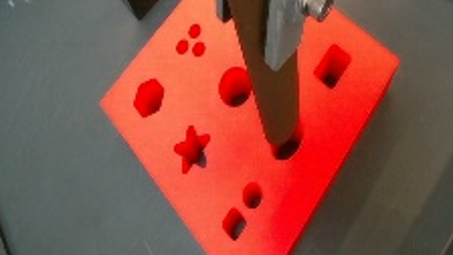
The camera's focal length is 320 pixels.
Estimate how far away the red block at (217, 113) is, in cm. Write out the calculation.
True span ≈ 23.3 cm
Edges: (133, 62), (329, 182)
Span in the image = √((329 - 133)² + (182 - 62)²) = 230 px
Distance = focal length · true span / span in the image = 320 · 23.3 / 230 = 32.4 cm
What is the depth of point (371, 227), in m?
0.31
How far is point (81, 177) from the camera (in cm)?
38.0
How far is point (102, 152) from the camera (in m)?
0.39
